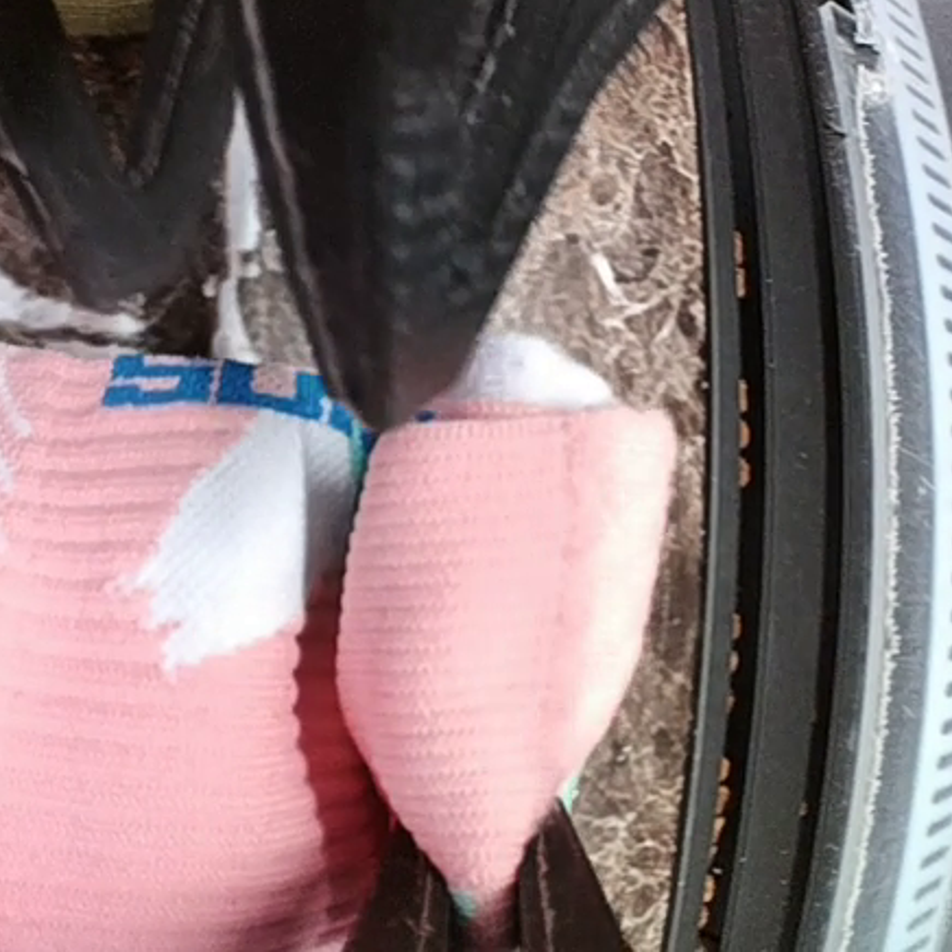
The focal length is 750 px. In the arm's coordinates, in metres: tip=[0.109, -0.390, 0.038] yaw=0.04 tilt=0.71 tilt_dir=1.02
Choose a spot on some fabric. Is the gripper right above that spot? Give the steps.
Fabric: at (70, 732)
Going straight down, the gripper lands at: (408, 768)
Gap right in the image ≈ -0.050 m
Gap up in the image ≈ 0.015 m
Image right, in the arm's axes = (cos(yaw), sin(yaw)) = (cos(0.04), sin(0.04)) = (0.999, 0.040)
Image up, in the arm's axes = (-sin(yaw), cos(yaw)) = (-0.040, 0.999)
Move = gap right × image right + gap up × image up = -0.050 × (0.999, 0.040) + 0.015 × (-0.040, 0.999) = (-0.051, 0.013) m
Goal = tip + move = (0.109, -0.390) + (-0.051, 0.013) = (0.058, -0.377) m
Distance to move = √((-0.051)² + 0.013²) = 0.053 m
Lined up (within 0.02 m)? 0.053 ≥ 0.02, so no
